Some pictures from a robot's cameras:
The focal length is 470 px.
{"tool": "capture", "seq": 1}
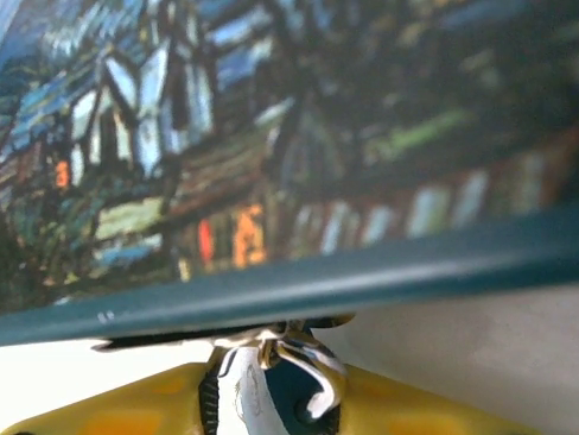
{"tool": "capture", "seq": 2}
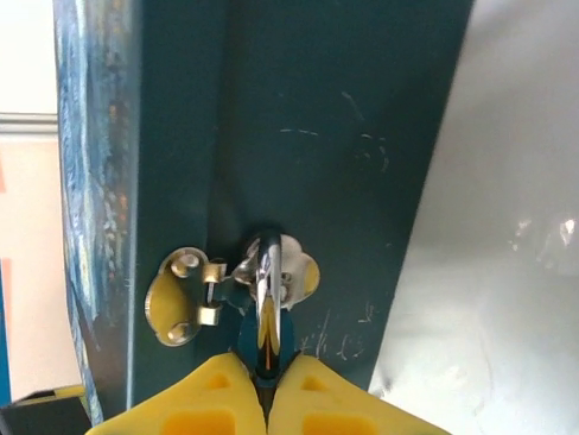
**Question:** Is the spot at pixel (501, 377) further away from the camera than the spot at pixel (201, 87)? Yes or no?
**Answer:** yes

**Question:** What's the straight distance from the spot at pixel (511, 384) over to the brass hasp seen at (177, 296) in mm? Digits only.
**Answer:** 76

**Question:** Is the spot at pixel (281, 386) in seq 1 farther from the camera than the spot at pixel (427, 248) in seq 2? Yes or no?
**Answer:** no

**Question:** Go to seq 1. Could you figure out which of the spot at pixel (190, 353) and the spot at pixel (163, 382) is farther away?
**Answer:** spot at pixel (190, 353)

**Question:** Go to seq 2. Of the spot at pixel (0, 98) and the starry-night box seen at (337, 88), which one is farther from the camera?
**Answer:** spot at pixel (0, 98)

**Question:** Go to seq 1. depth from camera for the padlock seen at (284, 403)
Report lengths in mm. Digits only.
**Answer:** 82

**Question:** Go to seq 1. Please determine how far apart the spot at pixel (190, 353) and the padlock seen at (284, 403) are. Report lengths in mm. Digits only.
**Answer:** 64

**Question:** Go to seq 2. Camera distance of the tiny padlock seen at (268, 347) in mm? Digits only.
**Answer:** 86

